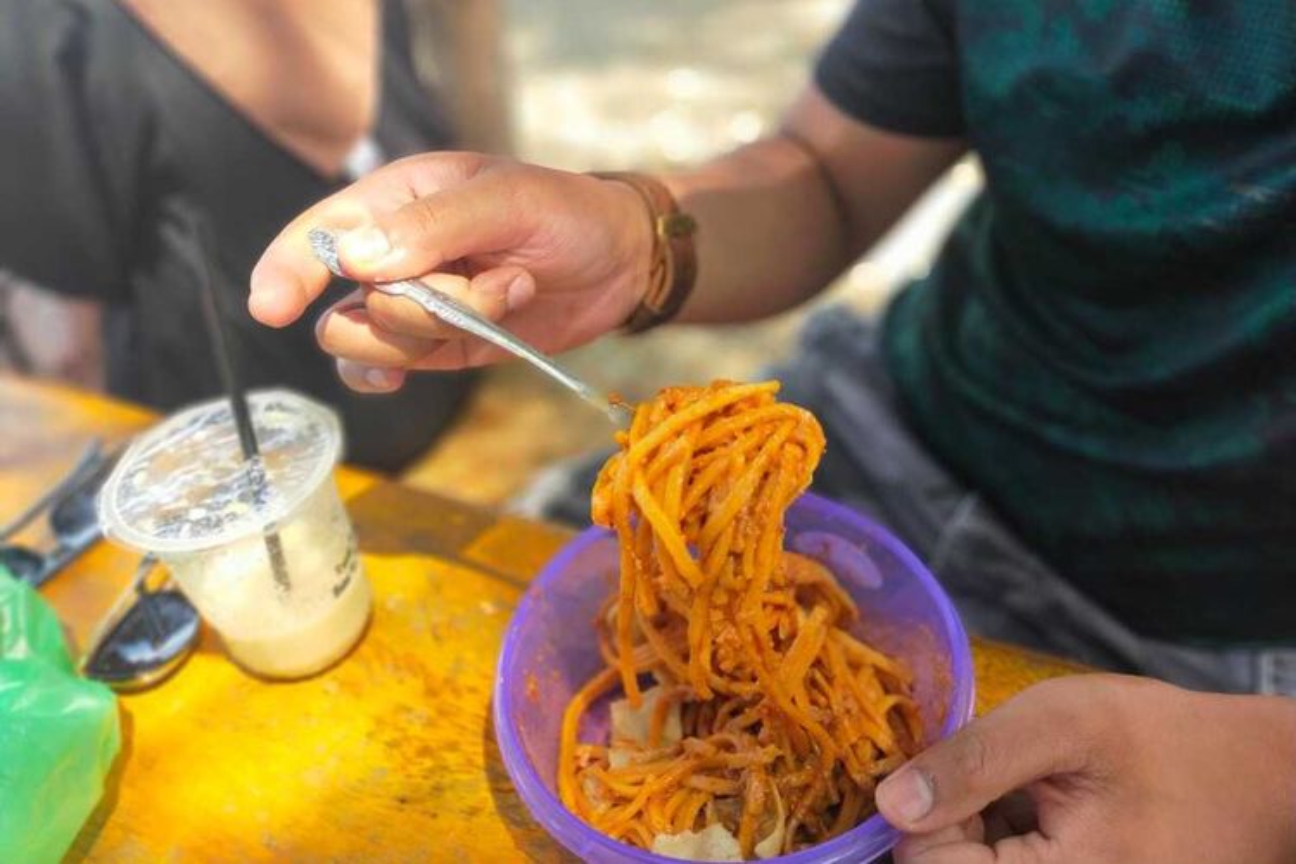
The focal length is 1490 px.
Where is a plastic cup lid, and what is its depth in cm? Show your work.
Pixel: (216, 474)
Opposite edges: (99, 520), (339, 425)
Apparent size = sqrt((339 - 99)^2 + (520 - 425)^2) = 258 px
True size: about 9.7 cm
Distance = focal length * true size / apparent size = 1490 * 9.7 / 258 = 56.0 cm
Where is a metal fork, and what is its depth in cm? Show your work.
Pixel: (472, 325)
Opposite edges: (306, 235), (631, 412)
Apparent size = sqrt((631 - 306)^2 + (412 - 235)^2) = 370 px
True size: about 12.7 cm
Distance = focal length * true size / apparent size = 1490 * 12.7 / 370 = 51.1 cm
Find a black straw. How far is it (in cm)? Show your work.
Pixel: (235, 394)
Opposite edges: (190, 218), (284, 588)
Apparent size = sqrt((284 - 190)^2 + (588 - 218)^2) = 382 px
True size: about 14.2 cm
Distance = focal length * true size / apparent size = 1490 * 14.2 / 382 = 55.4 cm
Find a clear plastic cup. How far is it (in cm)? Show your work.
Pixel: (237, 522)
Opposite edges: (171, 419), (341, 657)
Apparent size = sqrt((341 - 171)^2 + (657 - 419)^2) = 292 px
True size: about 11.0 cm
Distance = focal length * true size / apparent size = 1490 * 11.0 / 292 = 56.1 cm
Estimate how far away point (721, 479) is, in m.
0.505
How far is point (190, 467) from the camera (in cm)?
56.6
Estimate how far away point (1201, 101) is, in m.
0.560
